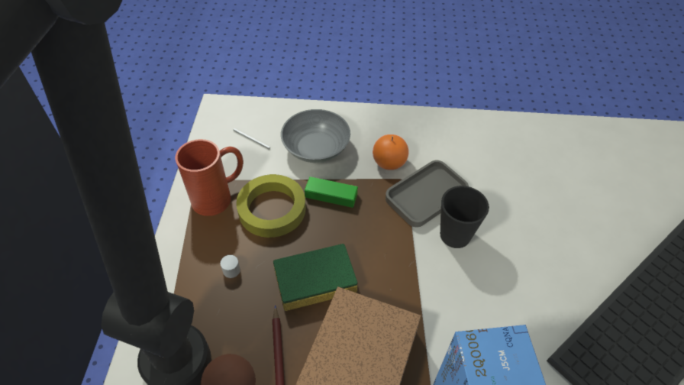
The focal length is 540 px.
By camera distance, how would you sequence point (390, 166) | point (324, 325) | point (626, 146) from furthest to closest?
point (626, 146) > point (390, 166) > point (324, 325)

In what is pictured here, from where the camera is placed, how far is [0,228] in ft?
3.347

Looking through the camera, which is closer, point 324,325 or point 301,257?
point 324,325

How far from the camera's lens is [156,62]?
2.157 meters

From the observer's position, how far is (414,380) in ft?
2.316

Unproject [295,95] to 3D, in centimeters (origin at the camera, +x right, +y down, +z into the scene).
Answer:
(-17.9, -36.7, 204.1)

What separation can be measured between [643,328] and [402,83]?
58.85 inches

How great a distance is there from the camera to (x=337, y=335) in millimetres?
686

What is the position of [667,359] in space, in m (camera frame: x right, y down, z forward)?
(0.434, 0.222, 0.715)

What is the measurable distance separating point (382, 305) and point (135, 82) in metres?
1.714

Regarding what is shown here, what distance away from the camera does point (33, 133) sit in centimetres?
110.5

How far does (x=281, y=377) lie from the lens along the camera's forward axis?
0.696 m

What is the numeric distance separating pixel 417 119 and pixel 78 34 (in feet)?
2.385

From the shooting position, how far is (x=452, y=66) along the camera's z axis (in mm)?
2156

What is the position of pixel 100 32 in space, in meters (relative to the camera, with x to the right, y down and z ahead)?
(-0.168, -0.111, 0.372)

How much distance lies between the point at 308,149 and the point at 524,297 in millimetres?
435

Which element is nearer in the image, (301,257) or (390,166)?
(301,257)

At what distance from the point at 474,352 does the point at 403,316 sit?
195 mm

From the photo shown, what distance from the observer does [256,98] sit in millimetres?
1043

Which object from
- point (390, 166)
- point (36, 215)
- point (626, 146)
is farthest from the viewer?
point (36, 215)

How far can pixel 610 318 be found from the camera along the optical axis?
0.746 m

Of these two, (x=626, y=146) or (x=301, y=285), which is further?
(x=626, y=146)

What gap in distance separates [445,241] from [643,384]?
12.55 inches
